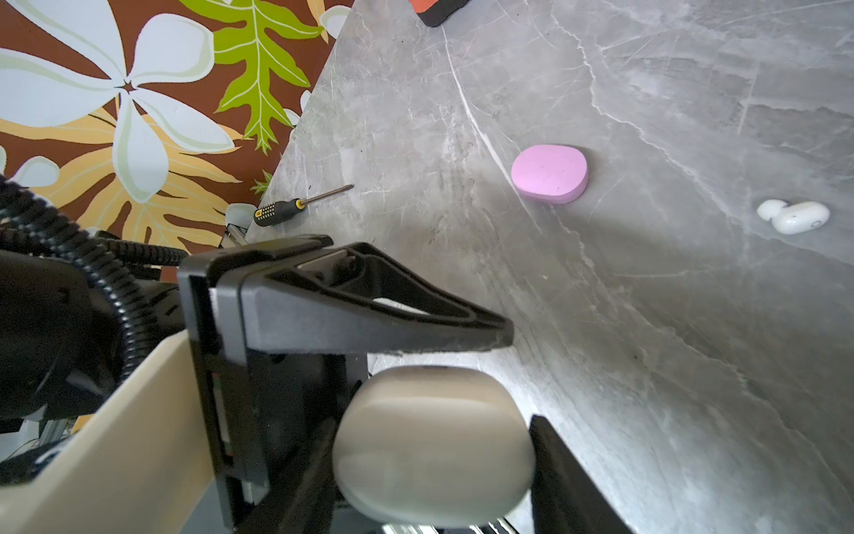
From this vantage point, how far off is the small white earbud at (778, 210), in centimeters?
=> 17.9 cm
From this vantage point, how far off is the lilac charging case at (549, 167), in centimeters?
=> 24.1 cm
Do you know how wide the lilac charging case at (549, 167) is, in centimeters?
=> 5.8 cm
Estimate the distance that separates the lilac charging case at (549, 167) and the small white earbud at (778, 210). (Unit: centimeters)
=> 13.4 cm
